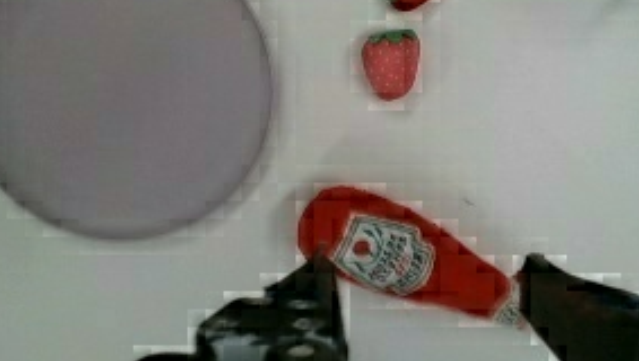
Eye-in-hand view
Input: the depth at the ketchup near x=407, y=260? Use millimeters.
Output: ~532 millimeters
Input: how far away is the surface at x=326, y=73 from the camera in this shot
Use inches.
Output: ~21.8 inches
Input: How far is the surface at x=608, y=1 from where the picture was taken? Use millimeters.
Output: ~575 millimeters
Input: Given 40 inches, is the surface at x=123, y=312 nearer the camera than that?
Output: yes
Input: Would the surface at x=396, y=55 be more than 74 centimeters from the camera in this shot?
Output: no
